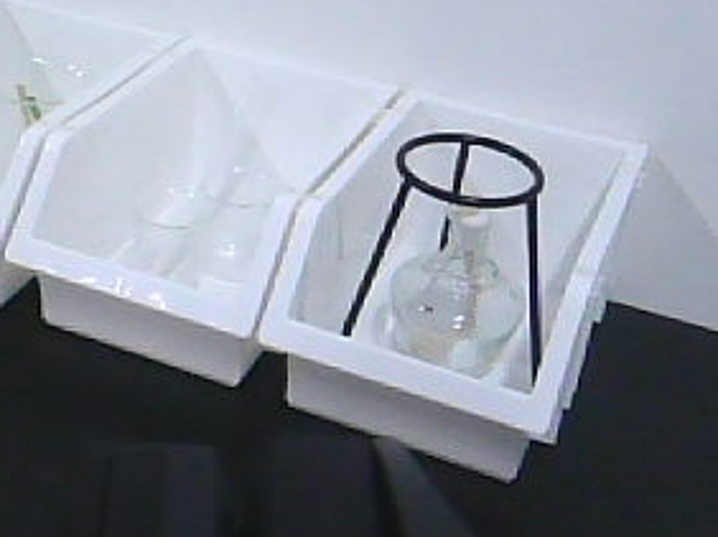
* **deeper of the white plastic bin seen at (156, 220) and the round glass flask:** the white plastic bin
